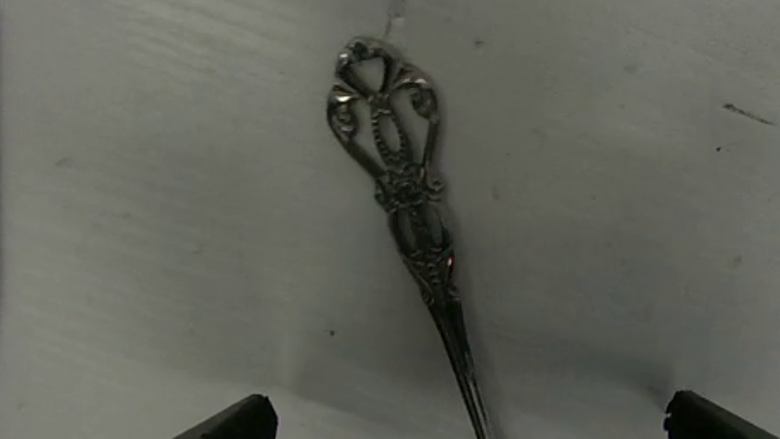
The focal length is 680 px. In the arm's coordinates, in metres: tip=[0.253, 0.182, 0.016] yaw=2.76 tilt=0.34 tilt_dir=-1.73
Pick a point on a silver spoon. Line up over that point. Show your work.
Silver spoon: pixel (451, 341)
Where the gripper would land: (472, 391)
Offset right in the picture ≈ -0.004 m
Offset up in the picture ≈ 0.013 m
Picture right, in the arm's axes = (cos(yaw), sin(yaw)) = (cos(2.76), sin(2.76)) = (-0.928, 0.372)
Picture up, in the arm's axes = (-sin(yaw), cos(yaw)) = (-0.372, -0.928)
Move = offset right × picture right + offset up × picture up = -0.004 × (-0.928, 0.372) + 0.013 × (-0.372, -0.928) = (-0.001, -0.014) m
New position = tip + move = (0.253, 0.182) + (-0.001, -0.014) = (0.252, 0.168) m
Distance to move = √((-0.001)² + (-0.014)²) = 0.014 m
Already lined up (within 0.02 m)? 0.014 < 0.02, so yes
